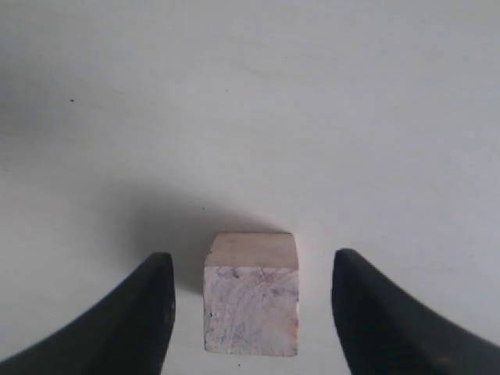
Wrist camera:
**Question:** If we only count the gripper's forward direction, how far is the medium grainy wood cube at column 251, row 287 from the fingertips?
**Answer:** 1.1 inches.

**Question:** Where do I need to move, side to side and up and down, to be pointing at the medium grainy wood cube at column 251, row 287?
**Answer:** 0.0 inches to the left and 0.9 inches down.

